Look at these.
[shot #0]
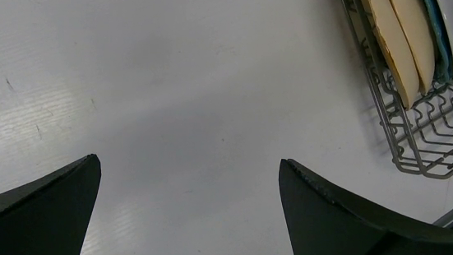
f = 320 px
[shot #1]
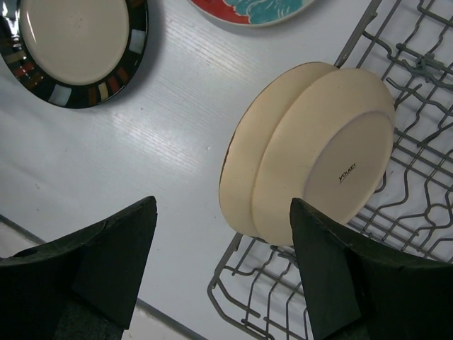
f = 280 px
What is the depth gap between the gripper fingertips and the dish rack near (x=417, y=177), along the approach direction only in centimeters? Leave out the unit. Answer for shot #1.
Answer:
13.5
